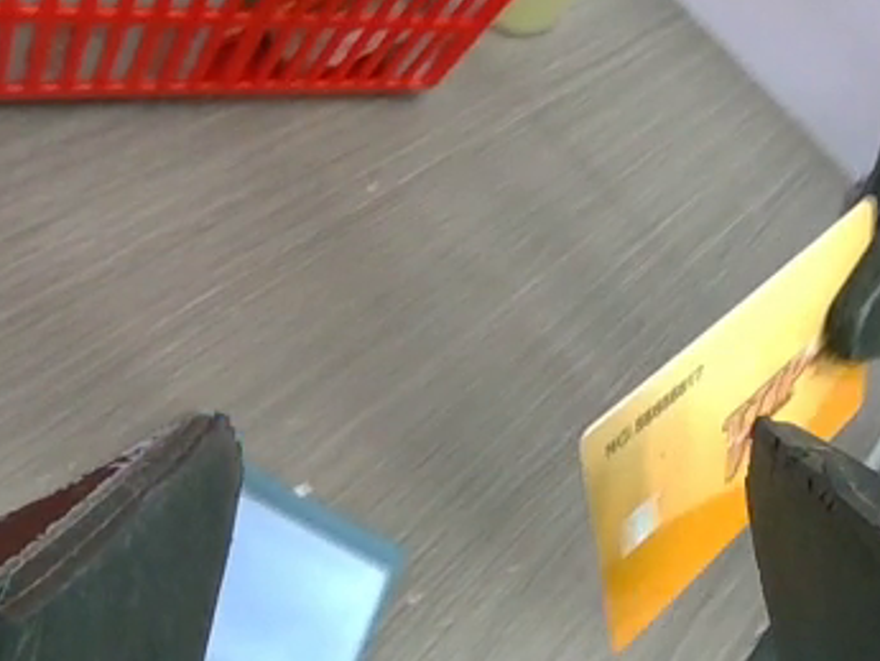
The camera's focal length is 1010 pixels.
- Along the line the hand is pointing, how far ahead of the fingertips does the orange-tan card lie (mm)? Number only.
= 10
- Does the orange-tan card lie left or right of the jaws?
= right
